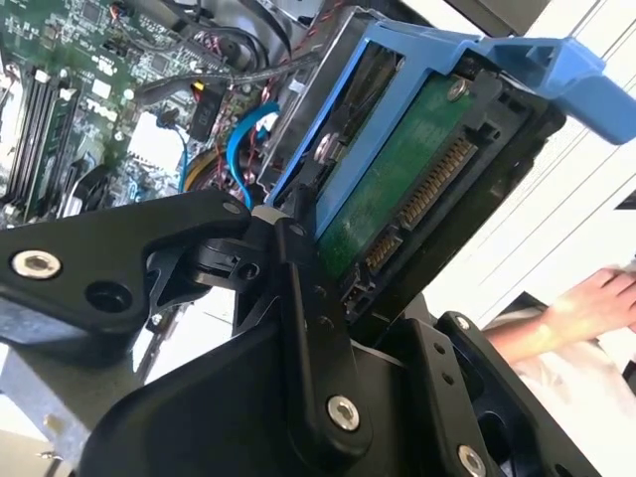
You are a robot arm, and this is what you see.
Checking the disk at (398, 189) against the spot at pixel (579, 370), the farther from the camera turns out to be the spot at pixel (579, 370).
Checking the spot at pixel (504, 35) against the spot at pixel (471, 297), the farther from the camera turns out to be the spot at pixel (471, 297).
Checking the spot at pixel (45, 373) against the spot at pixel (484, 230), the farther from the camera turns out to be the spot at pixel (484, 230).
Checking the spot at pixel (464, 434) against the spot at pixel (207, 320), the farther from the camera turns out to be the spot at pixel (207, 320).
